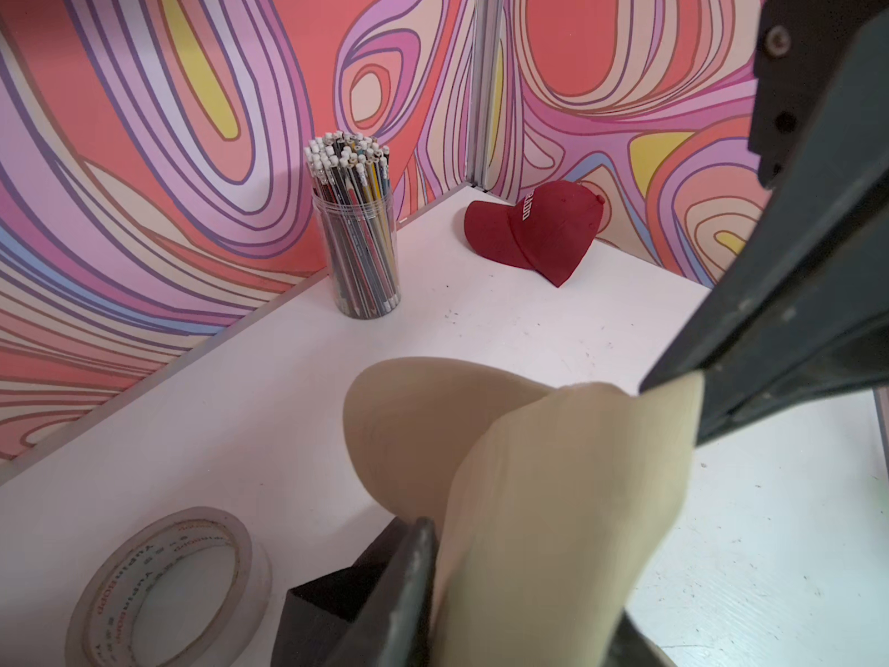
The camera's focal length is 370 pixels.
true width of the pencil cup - 7.7 cm
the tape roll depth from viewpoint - 27.7 cm
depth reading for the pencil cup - 39.7 cm
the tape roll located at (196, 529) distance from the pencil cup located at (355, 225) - 28.0 cm
